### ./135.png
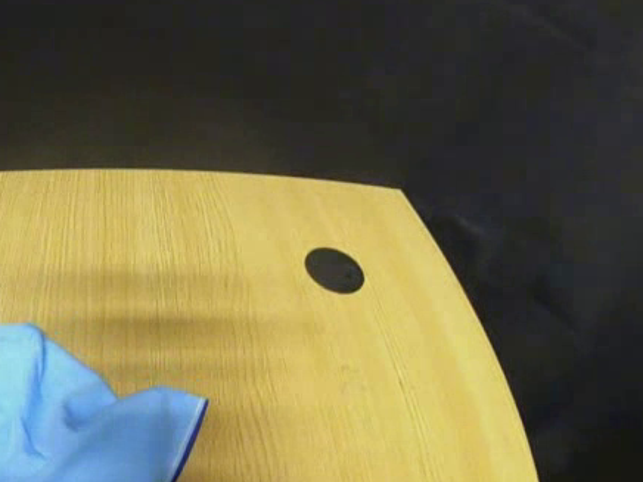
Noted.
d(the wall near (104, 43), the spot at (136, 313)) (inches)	9
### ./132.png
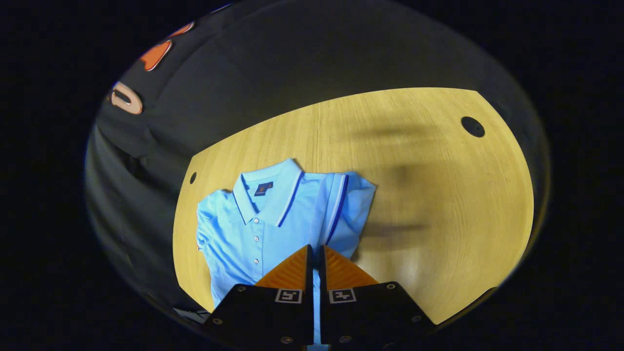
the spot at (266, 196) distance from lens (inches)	10
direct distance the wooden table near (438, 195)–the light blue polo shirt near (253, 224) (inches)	11
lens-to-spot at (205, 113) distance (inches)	12
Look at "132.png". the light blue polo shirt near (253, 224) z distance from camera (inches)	10
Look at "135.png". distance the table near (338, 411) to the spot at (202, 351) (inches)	4
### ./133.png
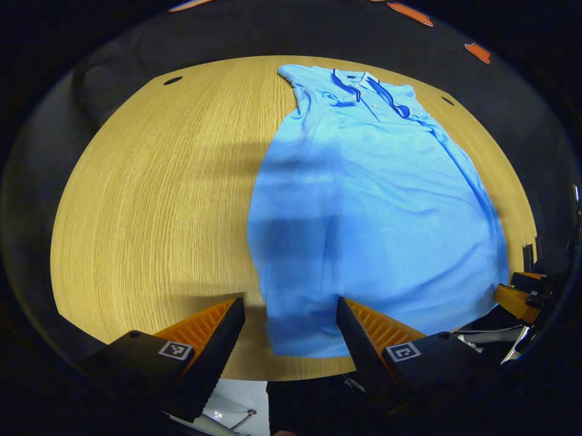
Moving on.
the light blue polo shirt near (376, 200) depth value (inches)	7
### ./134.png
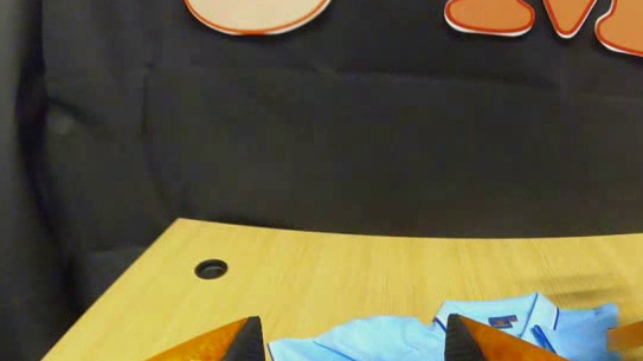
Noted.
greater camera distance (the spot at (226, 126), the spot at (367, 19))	spot at (226, 126)
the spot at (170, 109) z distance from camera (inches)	24
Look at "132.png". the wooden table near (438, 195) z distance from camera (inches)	6
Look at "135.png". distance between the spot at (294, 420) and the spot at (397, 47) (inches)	13
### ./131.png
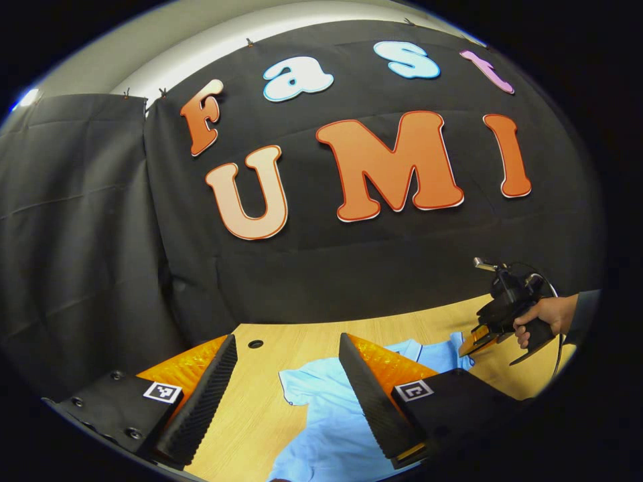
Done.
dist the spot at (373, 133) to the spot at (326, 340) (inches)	27
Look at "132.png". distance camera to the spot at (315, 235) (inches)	6
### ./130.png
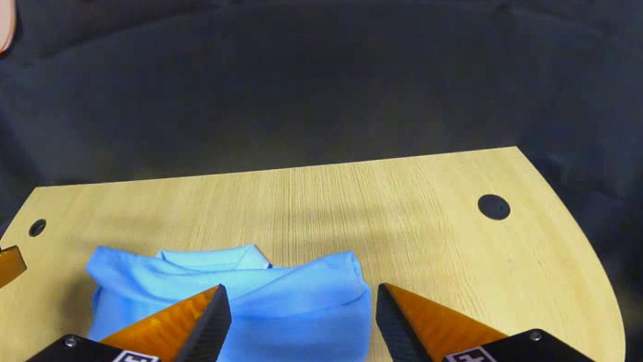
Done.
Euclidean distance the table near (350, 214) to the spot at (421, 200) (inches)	4
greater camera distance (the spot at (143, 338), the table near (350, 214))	table near (350, 214)
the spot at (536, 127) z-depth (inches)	16
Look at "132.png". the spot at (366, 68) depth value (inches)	8
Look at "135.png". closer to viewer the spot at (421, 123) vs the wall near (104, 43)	wall near (104, 43)
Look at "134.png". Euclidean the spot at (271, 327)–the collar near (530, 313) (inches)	13
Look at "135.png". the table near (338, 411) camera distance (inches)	11
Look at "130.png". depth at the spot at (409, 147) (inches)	17
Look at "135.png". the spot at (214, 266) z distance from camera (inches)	14
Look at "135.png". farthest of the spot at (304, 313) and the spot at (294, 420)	spot at (304, 313)
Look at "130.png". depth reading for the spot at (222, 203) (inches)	16
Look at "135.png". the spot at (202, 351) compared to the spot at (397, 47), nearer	spot at (202, 351)
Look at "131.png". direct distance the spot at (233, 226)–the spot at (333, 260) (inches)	14
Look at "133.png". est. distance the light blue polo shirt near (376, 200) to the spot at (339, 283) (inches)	4
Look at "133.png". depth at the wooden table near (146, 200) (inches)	7
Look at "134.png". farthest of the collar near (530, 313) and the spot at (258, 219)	spot at (258, 219)
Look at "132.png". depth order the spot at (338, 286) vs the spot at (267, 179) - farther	spot at (267, 179)
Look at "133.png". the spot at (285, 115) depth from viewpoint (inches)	9
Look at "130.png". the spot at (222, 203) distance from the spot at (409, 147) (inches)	12
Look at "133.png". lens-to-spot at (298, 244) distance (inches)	6
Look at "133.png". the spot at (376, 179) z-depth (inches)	7
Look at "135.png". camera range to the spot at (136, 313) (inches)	11
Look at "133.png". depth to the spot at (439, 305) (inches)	5
